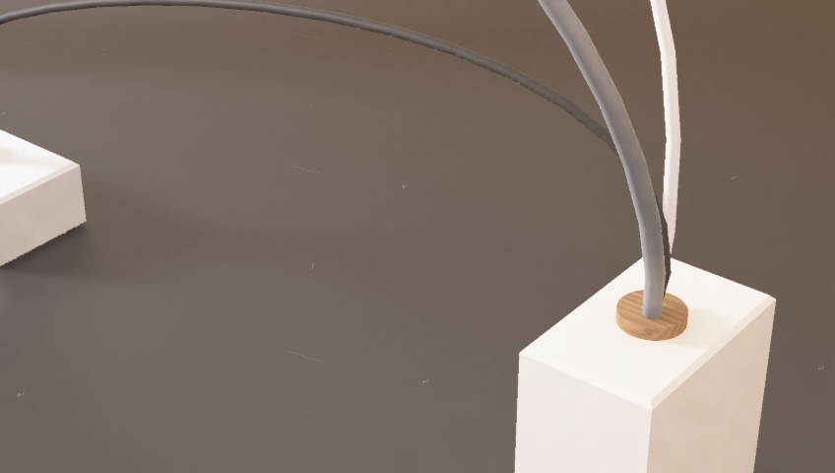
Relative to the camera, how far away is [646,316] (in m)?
0.584

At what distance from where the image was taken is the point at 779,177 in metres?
0.883

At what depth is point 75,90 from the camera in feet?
3.190

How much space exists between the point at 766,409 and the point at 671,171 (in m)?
0.184

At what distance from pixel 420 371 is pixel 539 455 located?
146mm

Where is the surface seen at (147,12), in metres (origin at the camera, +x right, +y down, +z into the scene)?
(-0.172, -0.143, 1.070)

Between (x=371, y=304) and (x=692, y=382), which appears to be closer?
(x=692, y=382)

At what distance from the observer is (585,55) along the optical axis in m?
0.494

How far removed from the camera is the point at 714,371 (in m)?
0.583

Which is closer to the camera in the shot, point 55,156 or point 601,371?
point 601,371

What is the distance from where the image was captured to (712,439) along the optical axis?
1.975 ft

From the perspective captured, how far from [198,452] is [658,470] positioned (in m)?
0.205

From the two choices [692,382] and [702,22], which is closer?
[692,382]

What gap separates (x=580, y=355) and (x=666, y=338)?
32 millimetres

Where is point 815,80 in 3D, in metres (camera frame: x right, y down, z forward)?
(0.234, -0.092, 0.985)

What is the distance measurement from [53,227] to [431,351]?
20.8cm

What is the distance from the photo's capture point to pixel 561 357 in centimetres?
57.3

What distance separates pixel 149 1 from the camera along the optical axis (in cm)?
67.6

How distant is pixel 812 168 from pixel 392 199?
0.225 m

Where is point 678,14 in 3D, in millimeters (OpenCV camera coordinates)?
(166, -141, 1068)

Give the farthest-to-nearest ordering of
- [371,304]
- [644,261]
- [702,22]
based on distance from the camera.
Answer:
[702,22]
[371,304]
[644,261]

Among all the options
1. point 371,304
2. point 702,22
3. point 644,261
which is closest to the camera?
point 644,261

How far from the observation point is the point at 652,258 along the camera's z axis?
0.549 meters
